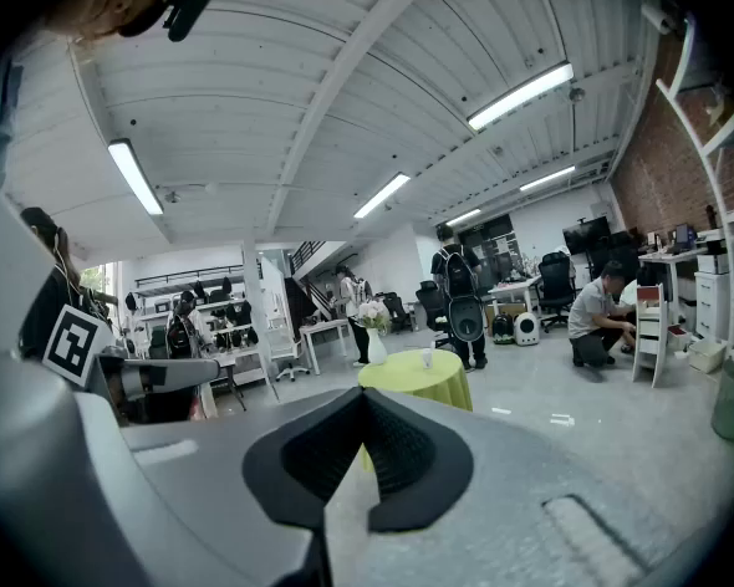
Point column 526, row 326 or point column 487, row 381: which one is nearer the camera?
point column 487, row 381
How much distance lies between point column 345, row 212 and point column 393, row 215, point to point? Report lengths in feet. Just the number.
4.1
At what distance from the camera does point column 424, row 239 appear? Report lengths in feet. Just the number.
15.8
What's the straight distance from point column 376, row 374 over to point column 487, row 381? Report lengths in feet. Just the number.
4.7
